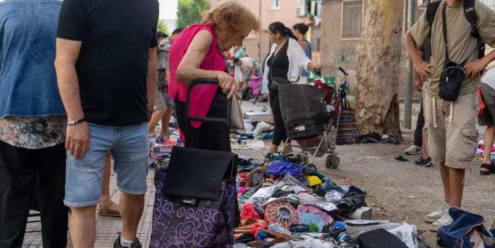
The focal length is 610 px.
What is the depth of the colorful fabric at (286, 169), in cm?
672.3
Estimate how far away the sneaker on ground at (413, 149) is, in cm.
937.5
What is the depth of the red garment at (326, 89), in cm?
803.1
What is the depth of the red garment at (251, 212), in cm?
530.9
